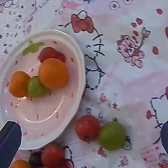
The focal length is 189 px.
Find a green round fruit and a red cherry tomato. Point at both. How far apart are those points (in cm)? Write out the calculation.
Green round fruit: at (112, 135), depth ≈ 19.2 cm
Red cherry tomato: at (87, 128), depth ≈ 20.6 cm
Difference across the image ≈ 2.7 cm
Depth difference = 20.6 - 19.2 = 1.4 cm
Distance = sqrt(difference across the image^2 + depth difference^2) = sqrt(2.7^2 + 1.4^2) = 3.0 cm
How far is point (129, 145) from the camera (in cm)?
19.4
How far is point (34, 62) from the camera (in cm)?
33.3
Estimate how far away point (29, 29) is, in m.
0.352
